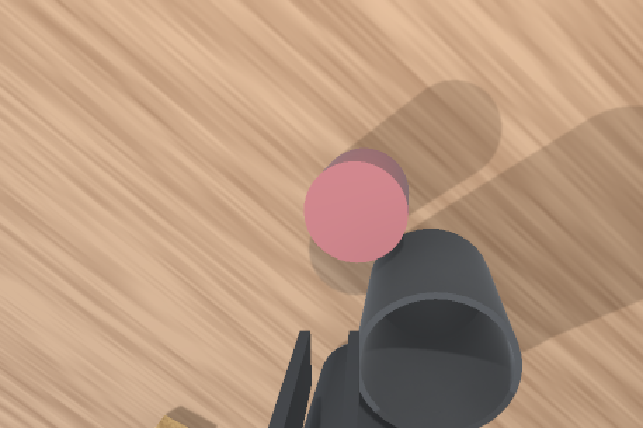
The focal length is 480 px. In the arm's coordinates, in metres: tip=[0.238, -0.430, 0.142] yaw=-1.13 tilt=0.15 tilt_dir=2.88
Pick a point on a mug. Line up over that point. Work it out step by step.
Mug: at (435, 340)
Going straight down, the gripper lands at: (359, 256)
Gap right in the picture ≈ 0.041 m
Gap up in the picture ≈ -0.063 m
Picture right, in the arm's axes = (cos(yaw), sin(yaw)) = (cos(-1.13), sin(-1.13)) = (0.427, -0.904)
Picture up, in the arm's axes = (-sin(yaw), cos(yaw)) = (0.904, 0.427)
Move = gap right × picture right + gap up × picture up = 0.041 × (0.427, -0.904) + (-0.063) × (0.904, 0.427) = (-0.039, -0.064) m
Target = tip + move = (0.238, -0.430) + (-0.039, -0.064) = (0.199, -0.494) m
Distance to move = √((-0.039)² + (-0.064)²) = 0.075 m
Already lined up (within 0.02 m)? 0.075 ≥ 0.02, so no
